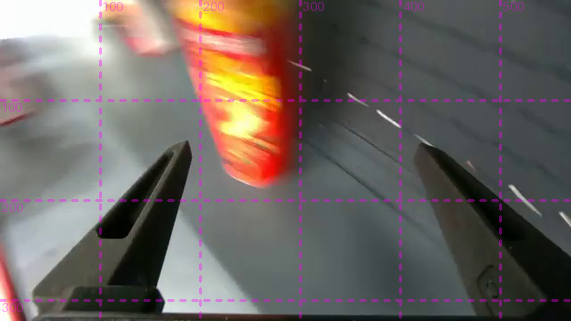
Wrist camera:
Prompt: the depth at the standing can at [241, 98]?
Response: 233 mm.

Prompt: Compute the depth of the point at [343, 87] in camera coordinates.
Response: 277 mm.

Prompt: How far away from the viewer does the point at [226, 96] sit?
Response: 237 mm.

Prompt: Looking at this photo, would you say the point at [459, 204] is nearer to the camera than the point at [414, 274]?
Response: Yep.

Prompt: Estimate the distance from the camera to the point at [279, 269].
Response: 262 mm.

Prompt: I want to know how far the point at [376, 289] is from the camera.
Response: 249 mm.

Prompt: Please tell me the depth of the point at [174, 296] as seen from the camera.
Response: 248 mm.

